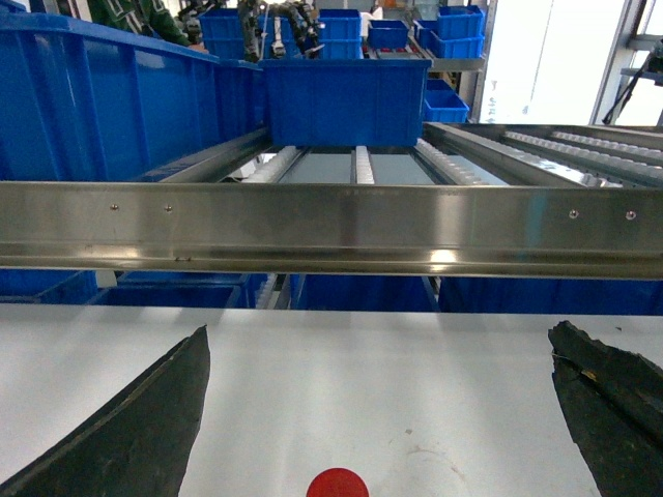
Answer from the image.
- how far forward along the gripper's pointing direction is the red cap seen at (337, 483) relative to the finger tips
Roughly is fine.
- The red cap seen at (337, 483) is 6 cm ahead.
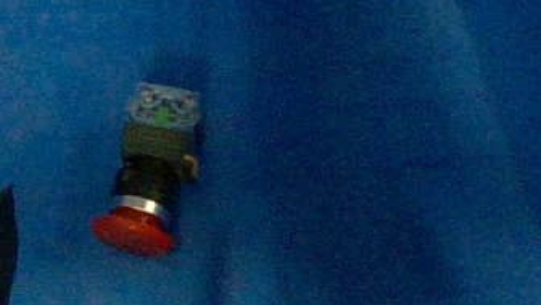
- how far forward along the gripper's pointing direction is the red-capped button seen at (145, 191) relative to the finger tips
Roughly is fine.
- The red-capped button seen at (145, 191) is 15 cm ahead.
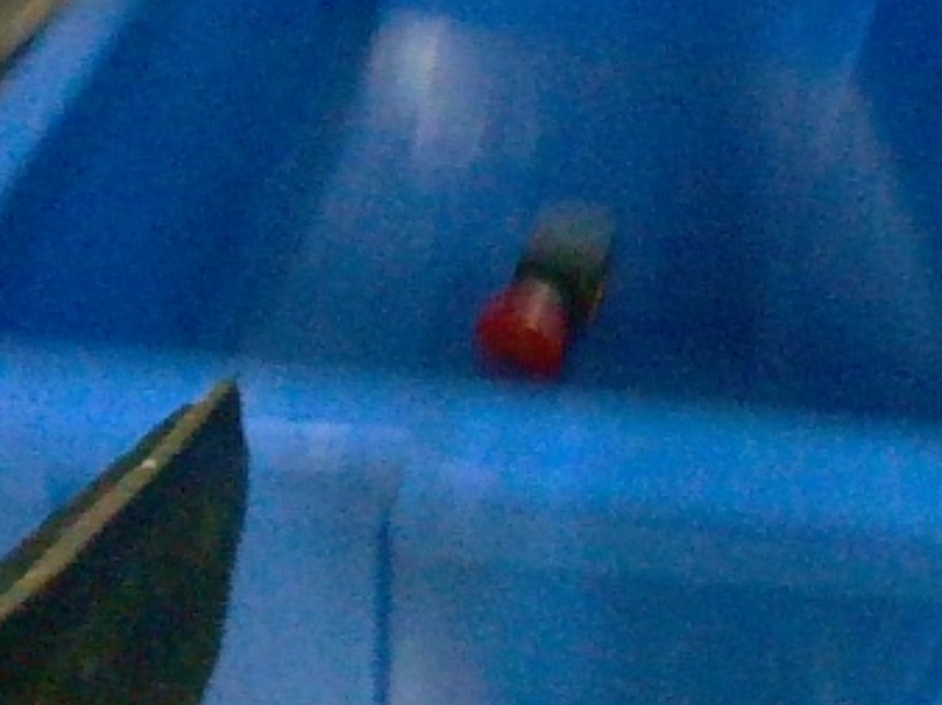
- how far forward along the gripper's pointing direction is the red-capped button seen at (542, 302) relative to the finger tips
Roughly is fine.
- The red-capped button seen at (542, 302) is 29 cm ahead.
